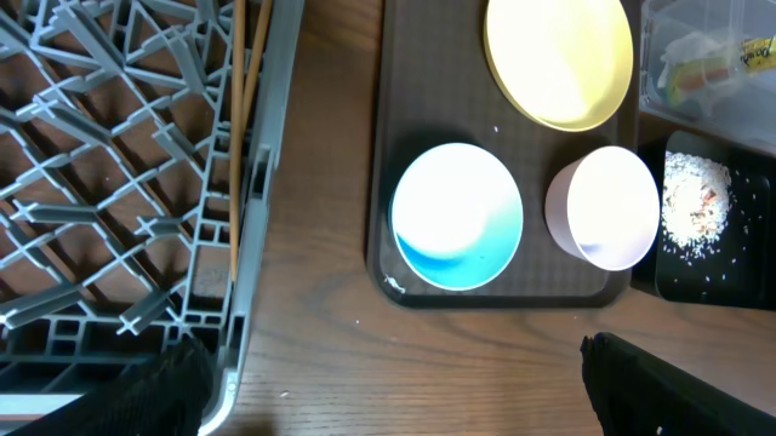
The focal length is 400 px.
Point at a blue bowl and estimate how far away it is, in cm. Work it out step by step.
Pixel: (456, 204)
Edges: (397, 246), (517, 187)
Size in pixels = √((517 - 397)² + (246 - 187)²) = 134 px
Real size ≈ 11.4 cm
Depth = focal length × real size / size in pixels = 400 × 11.4 / 134 = 34.0 cm
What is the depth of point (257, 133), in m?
0.233
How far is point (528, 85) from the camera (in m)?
0.397
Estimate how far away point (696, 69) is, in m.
0.454
